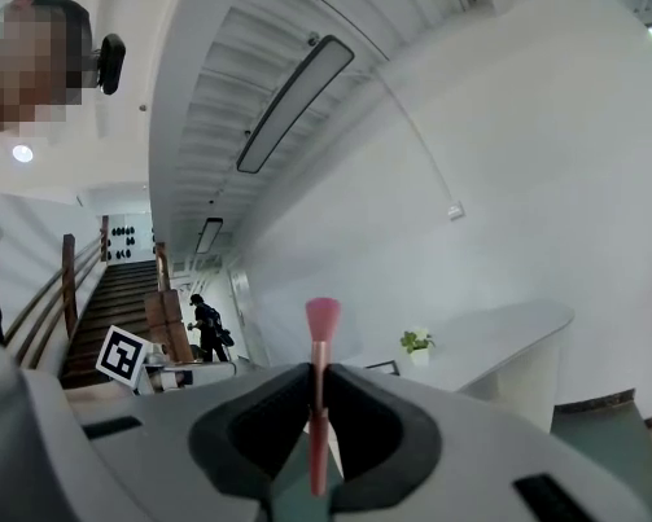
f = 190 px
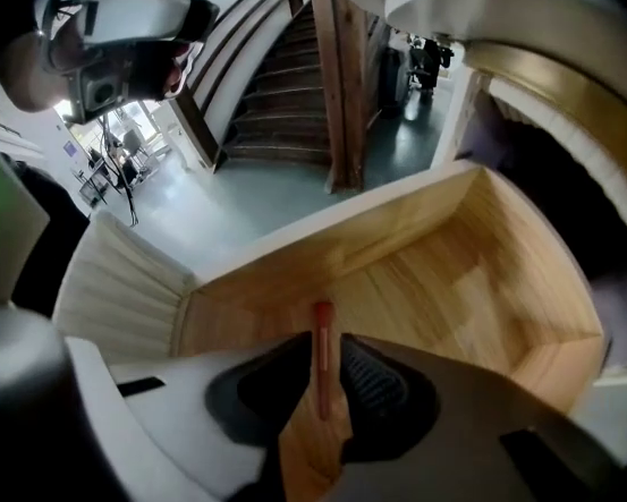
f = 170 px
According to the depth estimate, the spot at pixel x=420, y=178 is 11 cm from the camera.
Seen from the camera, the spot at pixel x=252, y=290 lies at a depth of 14 cm.
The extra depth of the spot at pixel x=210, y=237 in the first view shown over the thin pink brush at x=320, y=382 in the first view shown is 247 cm.
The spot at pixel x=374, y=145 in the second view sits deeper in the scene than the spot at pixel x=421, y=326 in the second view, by 101 cm.
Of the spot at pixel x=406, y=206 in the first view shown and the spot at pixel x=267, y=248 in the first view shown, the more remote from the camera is the spot at pixel x=267, y=248 in the first view shown.
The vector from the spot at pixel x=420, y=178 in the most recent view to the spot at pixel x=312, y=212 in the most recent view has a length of 92 cm.
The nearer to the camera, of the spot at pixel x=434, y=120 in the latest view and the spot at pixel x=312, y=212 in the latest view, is the spot at pixel x=312, y=212 in the latest view.
